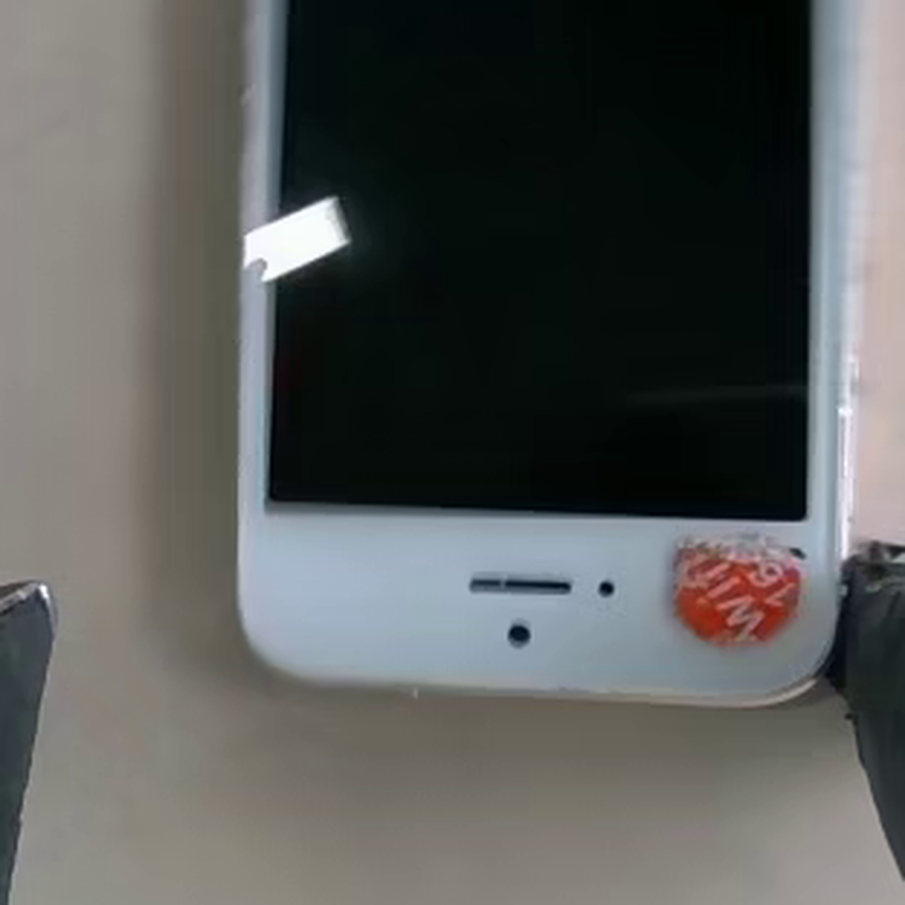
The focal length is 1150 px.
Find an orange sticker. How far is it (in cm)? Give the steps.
Position in the image: (738, 584)
Endpoints: (677, 591), (802, 591)
Size in pixels = 802 − 677 = 125 px
True size ≈ 1.1 cm
Depth = focal length × true size / size in pixels = 1150 × 1.1 / 125 = 10.1 cm
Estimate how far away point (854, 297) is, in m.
0.100
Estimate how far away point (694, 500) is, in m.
0.104
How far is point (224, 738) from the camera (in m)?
0.119
